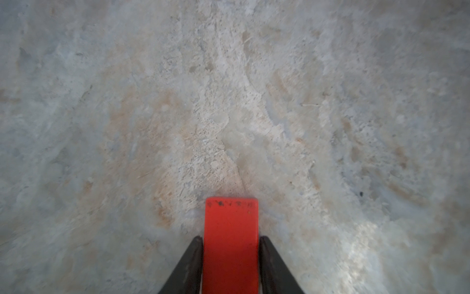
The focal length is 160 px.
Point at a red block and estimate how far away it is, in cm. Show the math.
Pixel: (230, 222)
Edge pixels: (203, 245), (258, 245)
Apparent size = 258 - 203 = 55 px
Actual size ≈ 2.9 cm
Distance = focal length · actual size / apparent size = 160 · 2.9 / 55 = 8.4 cm
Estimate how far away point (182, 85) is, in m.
0.123
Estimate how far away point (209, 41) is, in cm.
12.7
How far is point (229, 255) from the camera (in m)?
0.086
